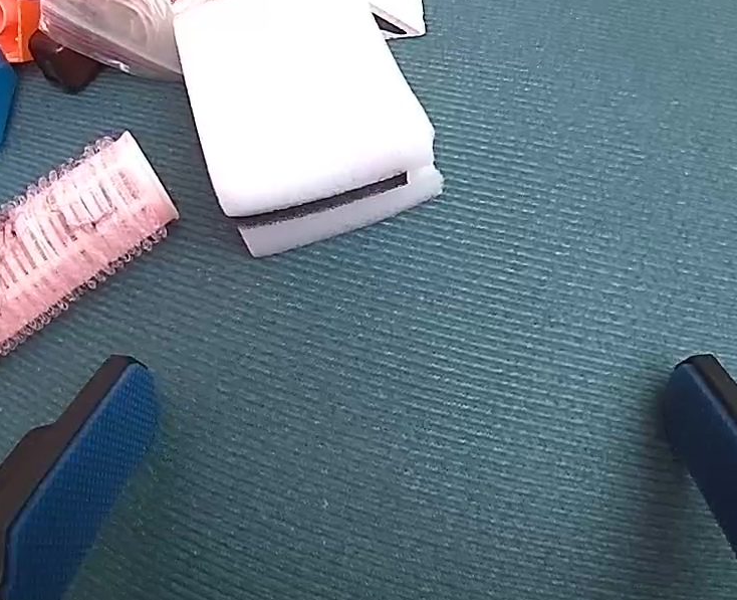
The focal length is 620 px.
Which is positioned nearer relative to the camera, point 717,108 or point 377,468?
point 377,468

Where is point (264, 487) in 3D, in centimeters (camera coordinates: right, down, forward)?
(-1.9, 3.6, 11.1)

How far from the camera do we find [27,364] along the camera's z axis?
5.01 inches

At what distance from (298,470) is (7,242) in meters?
0.076

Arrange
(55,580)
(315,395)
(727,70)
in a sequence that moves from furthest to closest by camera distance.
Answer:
(727,70)
(315,395)
(55,580)

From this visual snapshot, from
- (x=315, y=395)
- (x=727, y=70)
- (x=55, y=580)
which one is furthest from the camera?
(x=727, y=70)

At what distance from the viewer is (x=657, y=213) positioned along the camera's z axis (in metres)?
0.127

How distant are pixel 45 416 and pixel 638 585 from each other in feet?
0.402

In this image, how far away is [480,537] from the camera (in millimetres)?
103

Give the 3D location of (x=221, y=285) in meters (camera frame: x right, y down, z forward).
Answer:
(-0.032, -0.002, 0.131)

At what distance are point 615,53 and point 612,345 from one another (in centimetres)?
8.7

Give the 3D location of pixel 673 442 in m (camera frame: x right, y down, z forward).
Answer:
(0.055, 0.029, 0.103)

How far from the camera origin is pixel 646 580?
3.71 inches

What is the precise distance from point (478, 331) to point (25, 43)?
0.538 ft

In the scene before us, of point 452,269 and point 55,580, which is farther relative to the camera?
point 452,269

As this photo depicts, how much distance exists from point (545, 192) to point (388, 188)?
3.7 centimetres

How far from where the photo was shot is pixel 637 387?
110mm

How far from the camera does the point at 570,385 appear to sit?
113 millimetres

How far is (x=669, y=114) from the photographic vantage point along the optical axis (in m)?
0.139

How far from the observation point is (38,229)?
0.116 meters

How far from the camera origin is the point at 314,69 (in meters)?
0.121

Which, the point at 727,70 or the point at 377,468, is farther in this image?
the point at 727,70

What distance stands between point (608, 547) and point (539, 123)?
0.099 m
